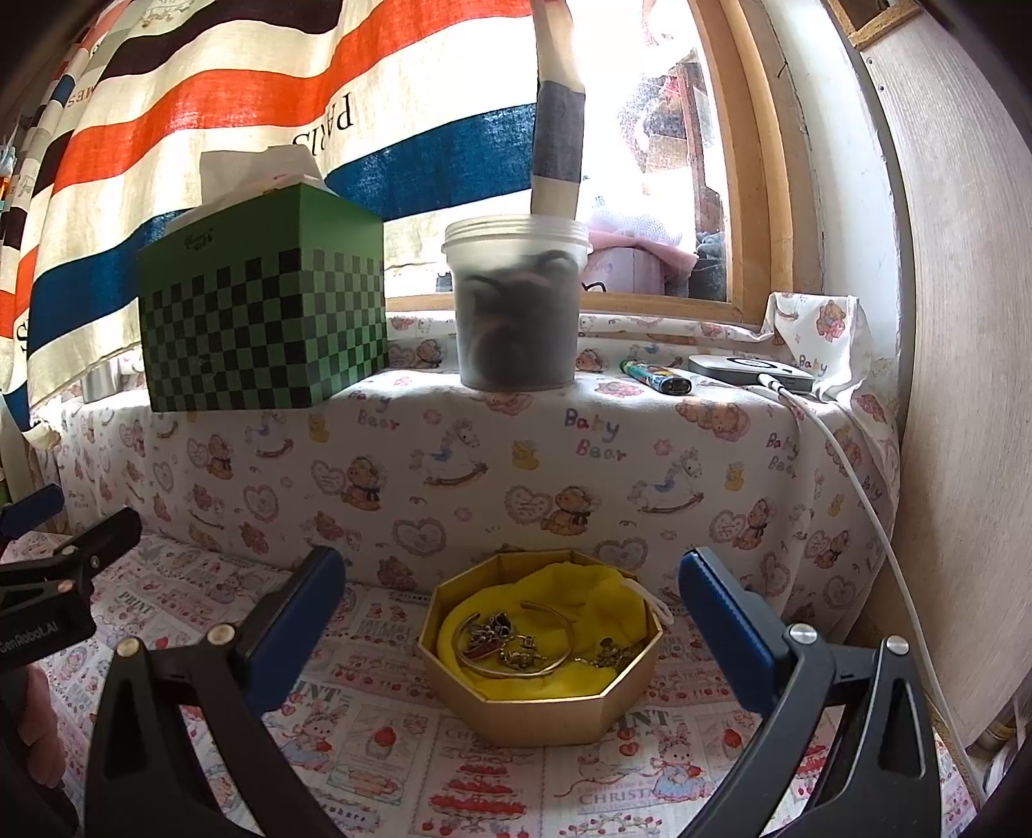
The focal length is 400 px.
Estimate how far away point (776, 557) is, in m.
0.219
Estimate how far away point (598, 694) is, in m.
0.146
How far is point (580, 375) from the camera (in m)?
0.272
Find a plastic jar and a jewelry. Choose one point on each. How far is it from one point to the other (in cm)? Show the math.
Plastic jar: pixel (517, 269), depth ≈ 20.8 cm
Jewelry: pixel (492, 635), depth ≈ 19.9 cm
Difference in the image plane ≈ 20.5 cm
Depth difference = 20.8 − 19.9 = 0.9 cm
Straight-line distance = √(difference in the image plane² + depth difference²) = √(20.5² + 0.9²) = 20.5 cm
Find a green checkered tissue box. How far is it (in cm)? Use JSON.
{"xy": [259, 301], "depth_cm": 18.2}
